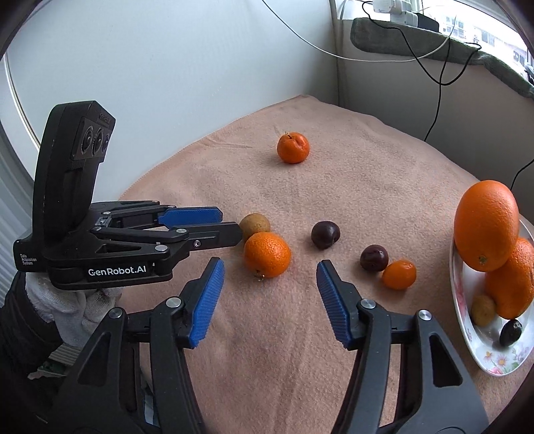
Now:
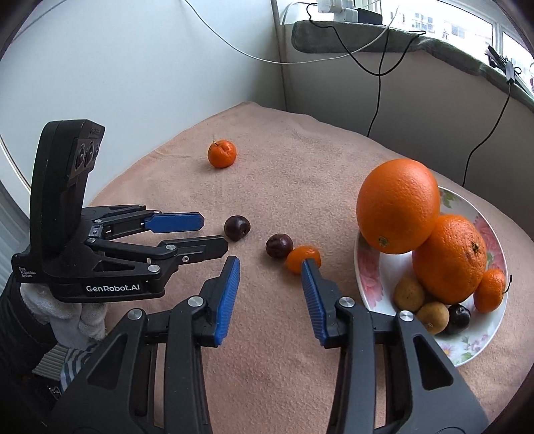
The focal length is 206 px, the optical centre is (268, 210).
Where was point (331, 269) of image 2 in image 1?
[419, 284]
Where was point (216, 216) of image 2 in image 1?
[296, 219]
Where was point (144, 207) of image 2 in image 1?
moved
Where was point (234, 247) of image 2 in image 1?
[322, 256]
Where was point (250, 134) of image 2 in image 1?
[317, 129]
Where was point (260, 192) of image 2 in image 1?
[343, 195]
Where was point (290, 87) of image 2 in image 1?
[345, 84]
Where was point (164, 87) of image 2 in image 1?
[221, 69]
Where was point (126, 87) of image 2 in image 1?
[179, 64]
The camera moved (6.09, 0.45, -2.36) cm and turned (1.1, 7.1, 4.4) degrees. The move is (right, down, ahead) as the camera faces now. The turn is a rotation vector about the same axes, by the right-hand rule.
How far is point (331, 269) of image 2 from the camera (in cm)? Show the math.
Match in image 1: (419, 284)
Lens distortion: too large to triangulate
Estimated depth ≈ 16.8 cm
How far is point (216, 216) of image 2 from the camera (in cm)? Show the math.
Match in image 1: (296, 219)
Lens distortion: small
With the camera's turn undone = (296, 219) rotated by (-1.1, -7.1, -4.4) degrees = (271, 222)
Disparity in x = 271 − 216 = 55 px
Pixels from centre = 271 − 268 = 3 px
Depth = (focal length × move right − pixels from centre × move ahead) ÷ disparity = (206 × 6.09 − 3 × (-2.36)) ÷ 55 = (1254.54 − (-7.08)) ÷ 55 = 1261.62 ÷ 55 = 22.9 cm
